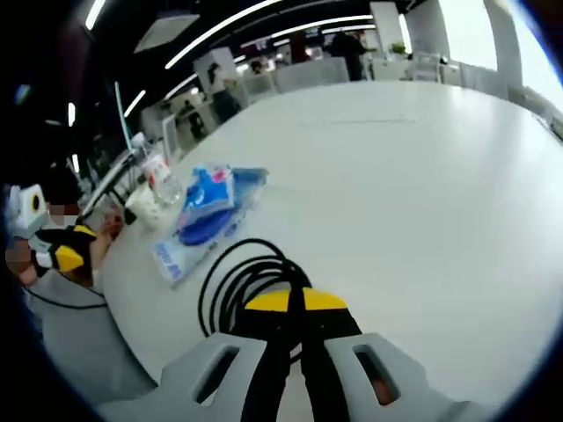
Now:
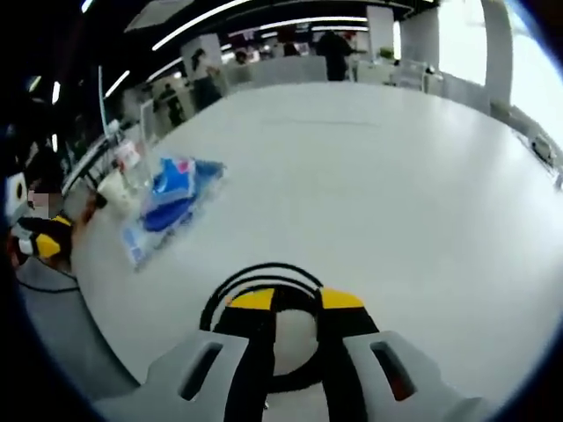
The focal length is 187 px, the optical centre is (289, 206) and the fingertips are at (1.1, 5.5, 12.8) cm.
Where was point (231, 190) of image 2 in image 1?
[273, 198]
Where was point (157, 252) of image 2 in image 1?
[199, 268]
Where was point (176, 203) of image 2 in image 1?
[215, 214]
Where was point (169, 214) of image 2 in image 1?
[209, 227]
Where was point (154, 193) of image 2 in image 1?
[192, 206]
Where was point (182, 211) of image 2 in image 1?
[224, 223]
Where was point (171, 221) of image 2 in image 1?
[213, 233]
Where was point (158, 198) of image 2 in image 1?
[197, 210]
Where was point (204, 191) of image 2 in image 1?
[246, 200]
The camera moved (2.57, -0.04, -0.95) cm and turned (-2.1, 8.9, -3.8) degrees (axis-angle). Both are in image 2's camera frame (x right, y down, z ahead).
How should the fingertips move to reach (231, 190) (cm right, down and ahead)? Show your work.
Match in image 1: (273, 198)
Lens distortion: too large to triangulate
Depth by eye ≈ 27.0 cm
Right of the camera ≈ -8.6 cm
Down from the camera ≈ -2.5 cm
Offset = (right, down, depth) - fingertips = (-8.6, -2.5, 27.0) - (1.1, 5.5, 12.8) = (-9.7, -8.0, 14.2) cm
Between the fingers? no
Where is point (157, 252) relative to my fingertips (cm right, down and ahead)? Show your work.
Match in image 1: (199, 268)
Lens distortion: too large to triangulate
Depth by eye ≈ 20.6 cm
Right of the camera ≈ -18.1 cm
Down from the camera ≈ 6.4 cm
Offset = (right, down, depth) - fingertips = (-18.1, 6.4, 20.6) - (1.1, 5.5, 12.8) = (-19.2, 0.9, 7.8) cm
Between the fingers? no
